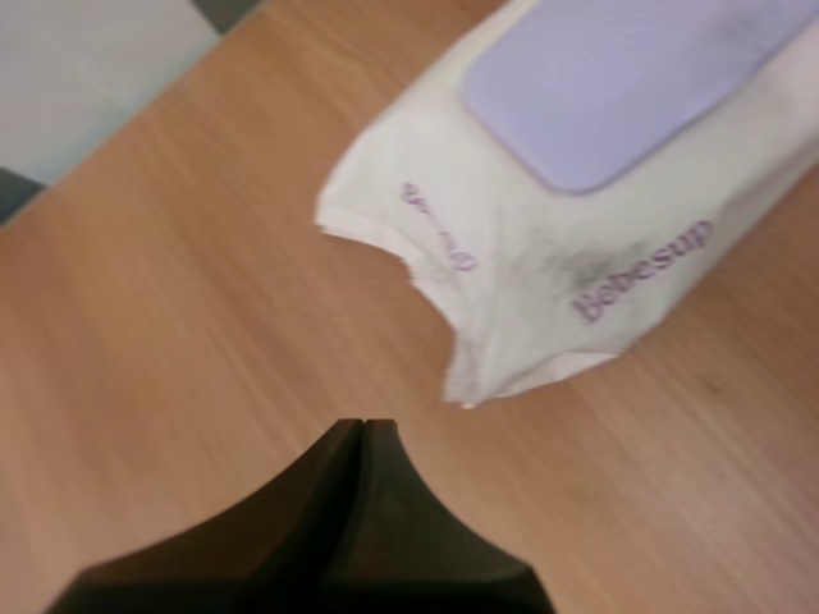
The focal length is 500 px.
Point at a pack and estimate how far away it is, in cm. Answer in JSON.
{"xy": [563, 255], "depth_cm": 16.0}
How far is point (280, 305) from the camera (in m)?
0.254
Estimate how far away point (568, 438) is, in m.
0.208
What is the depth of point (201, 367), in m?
0.259
